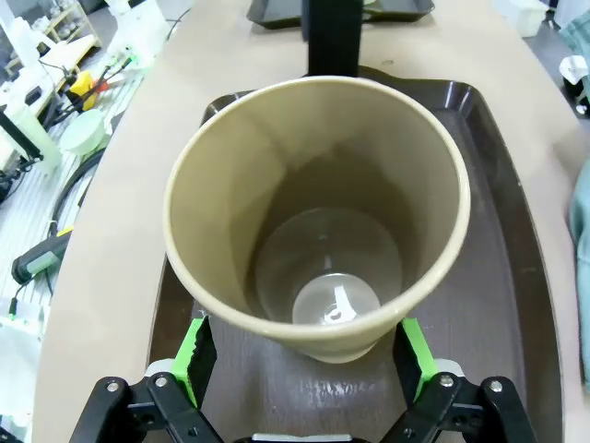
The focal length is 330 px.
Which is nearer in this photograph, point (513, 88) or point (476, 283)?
point (476, 283)

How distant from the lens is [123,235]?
299 mm

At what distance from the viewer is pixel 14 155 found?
61.2 centimetres

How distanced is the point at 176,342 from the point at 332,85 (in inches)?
8.12

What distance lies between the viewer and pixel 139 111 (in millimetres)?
399

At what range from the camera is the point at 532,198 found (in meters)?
0.25

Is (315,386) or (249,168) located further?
(315,386)

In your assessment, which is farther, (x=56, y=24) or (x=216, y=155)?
(x=56, y=24)

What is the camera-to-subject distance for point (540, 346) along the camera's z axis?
0.591ft

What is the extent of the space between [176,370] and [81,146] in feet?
2.12

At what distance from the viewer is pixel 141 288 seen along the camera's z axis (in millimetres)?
268

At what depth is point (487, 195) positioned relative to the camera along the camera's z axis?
0.840ft

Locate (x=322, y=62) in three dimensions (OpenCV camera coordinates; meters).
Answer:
(0.013, -0.098, 0.180)

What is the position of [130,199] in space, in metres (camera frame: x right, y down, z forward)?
(-0.178, -0.031, 0.321)

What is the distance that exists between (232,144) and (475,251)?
20.3 cm

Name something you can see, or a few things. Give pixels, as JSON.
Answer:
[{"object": "tumbler", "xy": [319, 204]}]

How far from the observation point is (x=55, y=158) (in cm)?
59.8

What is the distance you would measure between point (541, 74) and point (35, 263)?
819 millimetres
